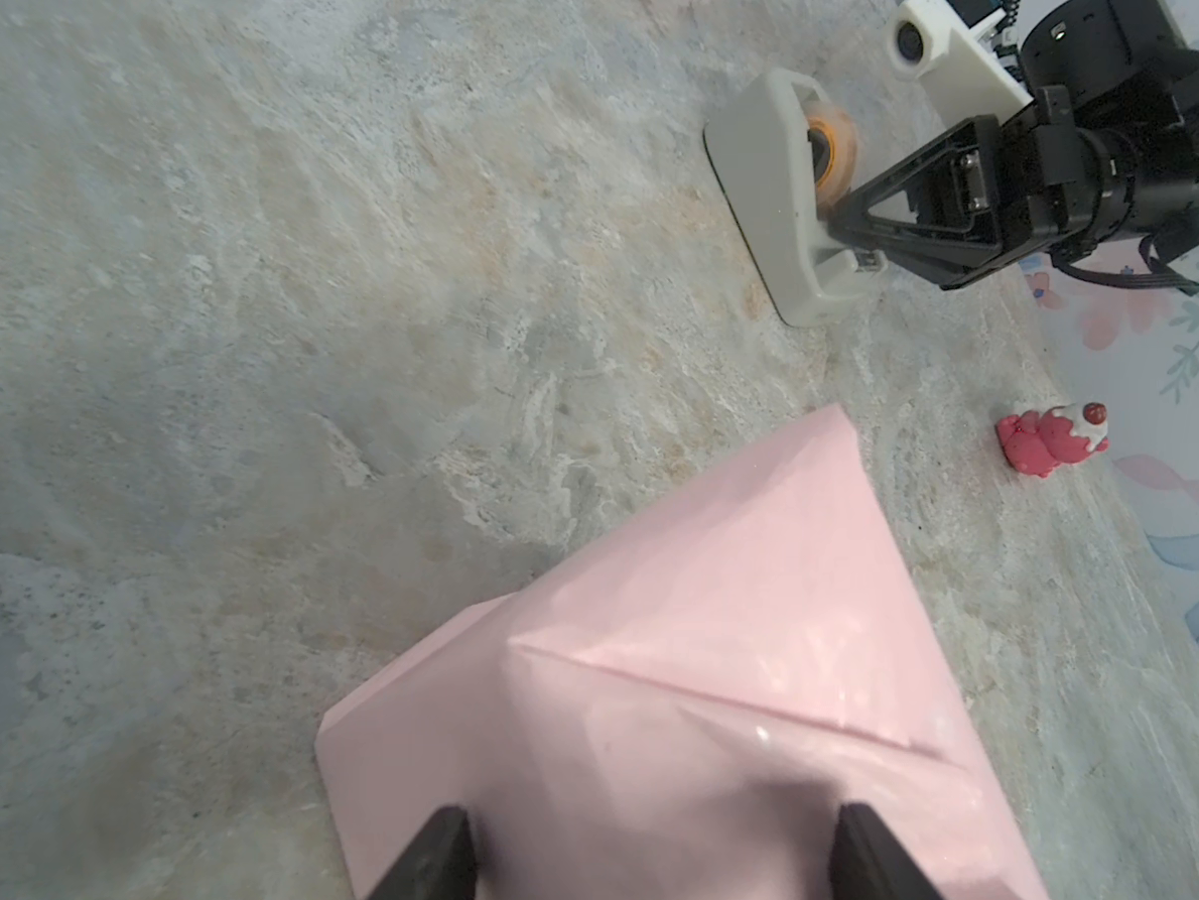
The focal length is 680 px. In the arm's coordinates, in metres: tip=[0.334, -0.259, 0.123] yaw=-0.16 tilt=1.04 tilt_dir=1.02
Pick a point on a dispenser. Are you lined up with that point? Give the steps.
Dispenser: at (764, 186)
Going straight down, the gripper lands at: (652, 843)
Offset right in the image ~ 0.133 m
Offset up in the image ~ 0.277 m
Image right, in the arm's axes = (cos(yaw), sin(yaw)) = (cos(-0.16), sin(-0.16)) = (0.987, -0.159)
Image up, in the arm's axes = (-sin(yaw), cos(yaw)) = (0.159, 0.987)
Move = offset right * image right + offset up * image up = 0.133 * (0.987, -0.159) + 0.277 * (0.159, 0.987) = (0.175, 0.252) m
Goal = tip + move = (0.334, -0.259) + (0.175, 0.252) = (0.509, -0.007) m
Distance to move = sqrt(0.175**2 + 0.252**2) = 0.307 m
Lined up (within 0.02 m)? 0.307 >= 0.02, so no
